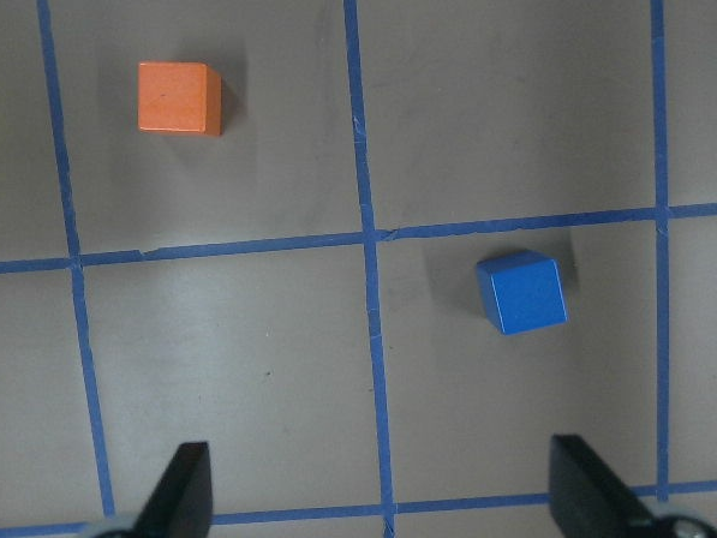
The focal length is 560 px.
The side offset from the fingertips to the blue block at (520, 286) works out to 4.9 in to the right.
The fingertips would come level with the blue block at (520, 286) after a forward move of 9.9 in.
